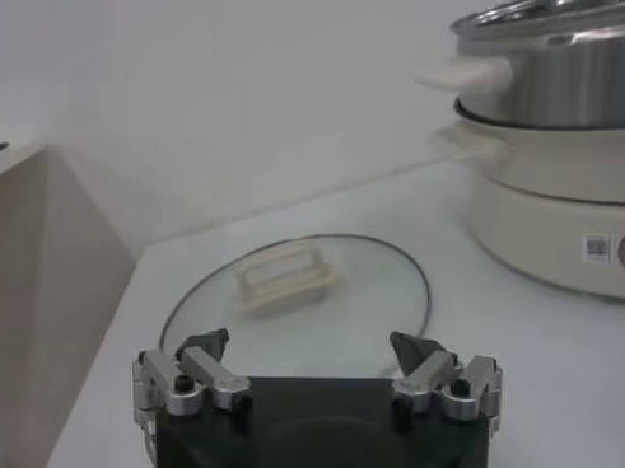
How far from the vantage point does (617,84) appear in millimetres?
260

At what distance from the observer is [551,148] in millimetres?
307

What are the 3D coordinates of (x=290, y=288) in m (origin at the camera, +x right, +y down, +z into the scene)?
(-0.022, 0.053, 0.412)

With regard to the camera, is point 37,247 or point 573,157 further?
point 37,247

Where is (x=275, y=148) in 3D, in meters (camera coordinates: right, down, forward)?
(-0.057, -0.130, 0.634)

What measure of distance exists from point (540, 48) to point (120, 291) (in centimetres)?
67.5

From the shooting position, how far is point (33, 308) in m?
0.69

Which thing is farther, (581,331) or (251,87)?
(251,87)

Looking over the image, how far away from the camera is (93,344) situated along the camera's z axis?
28.91 inches

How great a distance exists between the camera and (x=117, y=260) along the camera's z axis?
677 millimetres

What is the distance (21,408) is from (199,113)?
2.197 feet

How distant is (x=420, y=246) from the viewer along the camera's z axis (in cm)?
48.3

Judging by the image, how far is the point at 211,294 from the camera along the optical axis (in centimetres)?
49.3

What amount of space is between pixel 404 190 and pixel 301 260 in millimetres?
254

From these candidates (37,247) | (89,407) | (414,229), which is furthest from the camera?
(37,247)

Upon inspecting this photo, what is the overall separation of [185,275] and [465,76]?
1.346 ft

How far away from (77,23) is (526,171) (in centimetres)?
55.6

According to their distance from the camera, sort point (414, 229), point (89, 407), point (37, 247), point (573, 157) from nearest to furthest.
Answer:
1. point (573, 157)
2. point (89, 407)
3. point (414, 229)
4. point (37, 247)

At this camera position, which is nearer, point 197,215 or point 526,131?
point 526,131

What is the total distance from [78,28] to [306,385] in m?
0.58

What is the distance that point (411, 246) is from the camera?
48.8 cm

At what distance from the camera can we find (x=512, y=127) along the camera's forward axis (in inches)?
12.62

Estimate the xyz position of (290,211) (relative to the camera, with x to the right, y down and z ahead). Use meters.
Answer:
(-0.034, -0.034, 0.648)
